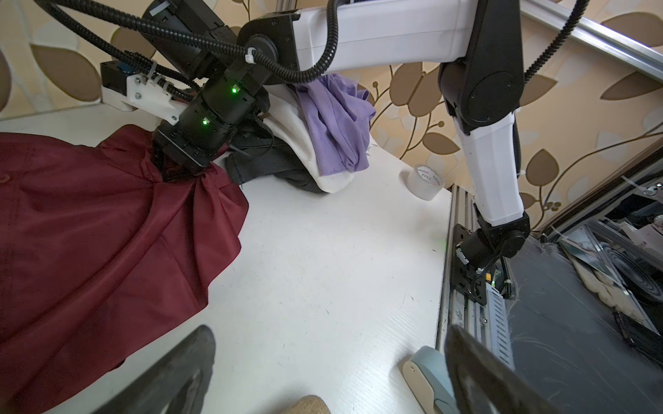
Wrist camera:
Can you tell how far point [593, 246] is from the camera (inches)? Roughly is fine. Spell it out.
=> Thirty-one inches
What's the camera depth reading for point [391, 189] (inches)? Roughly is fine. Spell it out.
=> Twenty-three inches
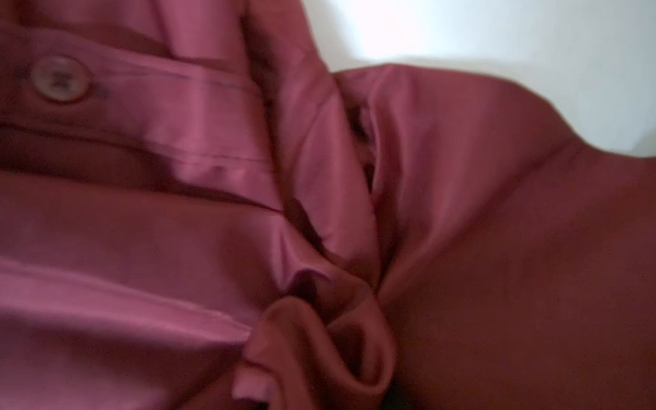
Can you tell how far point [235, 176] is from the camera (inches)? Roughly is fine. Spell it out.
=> Three inches
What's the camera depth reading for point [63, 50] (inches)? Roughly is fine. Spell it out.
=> Three inches
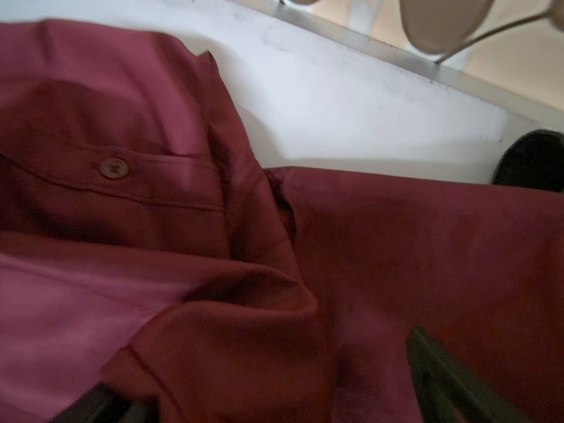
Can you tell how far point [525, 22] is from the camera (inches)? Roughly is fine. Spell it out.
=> Six inches
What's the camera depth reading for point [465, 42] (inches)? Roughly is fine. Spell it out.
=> Seven inches
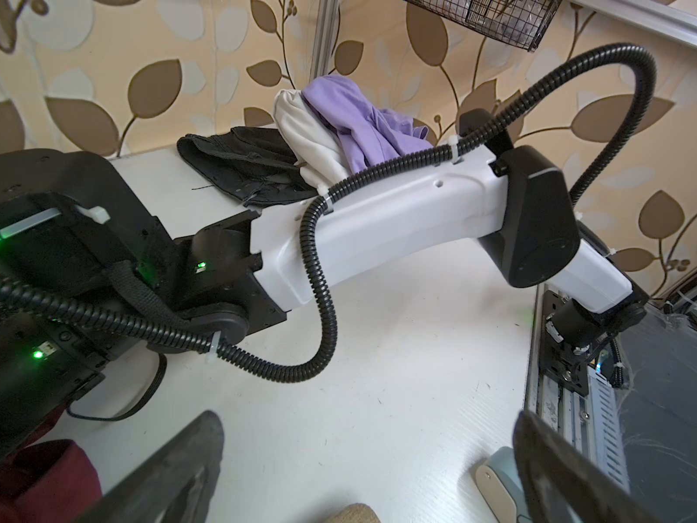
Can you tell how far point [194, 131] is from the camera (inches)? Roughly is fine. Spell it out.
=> Twenty-four inches
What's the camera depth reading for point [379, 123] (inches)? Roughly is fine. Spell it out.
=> Seventeen inches
